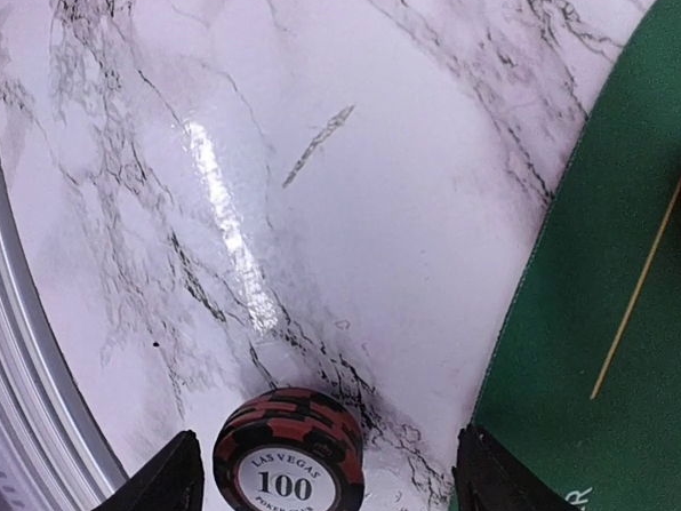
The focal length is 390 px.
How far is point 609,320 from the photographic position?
0.096 metres

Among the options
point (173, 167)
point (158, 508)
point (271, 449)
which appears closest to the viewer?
point (158, 508)

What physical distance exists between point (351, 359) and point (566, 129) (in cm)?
8.9

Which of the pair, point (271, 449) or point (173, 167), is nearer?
point (271, 449)

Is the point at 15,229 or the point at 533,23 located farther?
the point at 15,229

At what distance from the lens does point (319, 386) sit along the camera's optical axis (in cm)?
11.1

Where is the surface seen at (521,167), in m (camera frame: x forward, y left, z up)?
(0.096, -0.049, 0.023)

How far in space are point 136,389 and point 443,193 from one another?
11.8 centimetres

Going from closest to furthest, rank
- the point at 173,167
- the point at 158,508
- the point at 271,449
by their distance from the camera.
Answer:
the point at 158,508 < the point at 271,449 < the point at 173,167

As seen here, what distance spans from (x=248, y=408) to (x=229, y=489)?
0.025 meters

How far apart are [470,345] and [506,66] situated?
0.078 m

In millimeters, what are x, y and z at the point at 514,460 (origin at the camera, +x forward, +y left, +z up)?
(73, -39, -45)

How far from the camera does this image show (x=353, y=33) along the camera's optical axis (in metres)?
0.096

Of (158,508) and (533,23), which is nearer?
(158,508)

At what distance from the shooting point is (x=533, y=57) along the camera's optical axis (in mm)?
91

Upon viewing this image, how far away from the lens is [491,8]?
0.091 meters

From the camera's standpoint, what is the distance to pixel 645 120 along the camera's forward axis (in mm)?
87

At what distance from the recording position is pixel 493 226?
0.099m

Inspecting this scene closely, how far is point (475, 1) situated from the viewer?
91 millimetres

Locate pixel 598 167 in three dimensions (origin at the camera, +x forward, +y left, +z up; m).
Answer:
(0.092, -0.072, 0.024)

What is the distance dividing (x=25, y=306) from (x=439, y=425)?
0.163 metres

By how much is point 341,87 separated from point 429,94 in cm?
2.4

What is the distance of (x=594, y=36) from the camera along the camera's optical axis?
0.287ft
